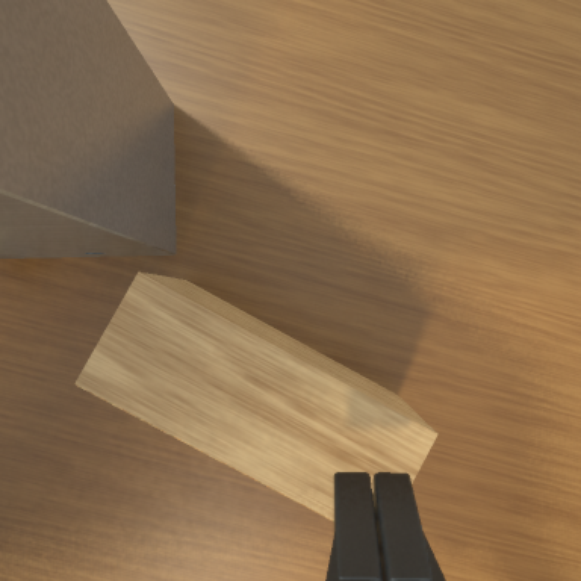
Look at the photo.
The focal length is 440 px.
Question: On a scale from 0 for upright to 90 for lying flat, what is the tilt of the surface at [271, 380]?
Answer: 90°

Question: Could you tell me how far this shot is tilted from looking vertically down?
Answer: 2°

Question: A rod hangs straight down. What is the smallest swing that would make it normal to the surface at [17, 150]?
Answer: 90°

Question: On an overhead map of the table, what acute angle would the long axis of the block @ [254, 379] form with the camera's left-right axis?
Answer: 29°

